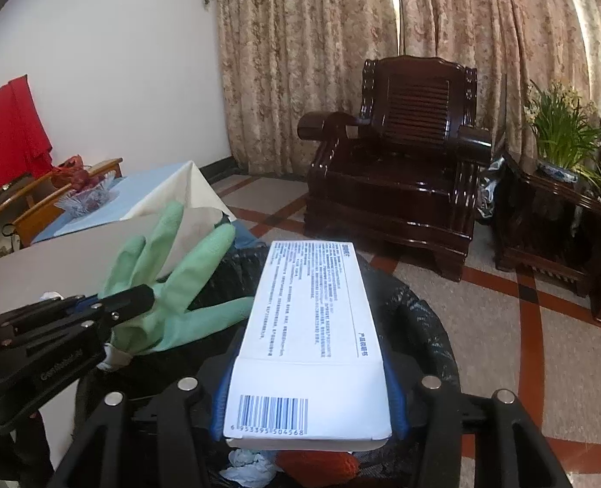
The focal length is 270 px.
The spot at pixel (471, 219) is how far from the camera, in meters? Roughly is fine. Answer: 0.87 meters.
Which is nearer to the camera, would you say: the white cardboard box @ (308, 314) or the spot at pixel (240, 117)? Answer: The white cardboard box @ (308, 314).
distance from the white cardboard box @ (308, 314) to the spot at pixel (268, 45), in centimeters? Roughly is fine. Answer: 238 centimeters.
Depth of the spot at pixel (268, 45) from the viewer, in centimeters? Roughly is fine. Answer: 175 centimeters.
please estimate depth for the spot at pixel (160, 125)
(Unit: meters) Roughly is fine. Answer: 1.89 meters.
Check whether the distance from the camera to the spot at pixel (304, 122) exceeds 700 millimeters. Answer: Yep.
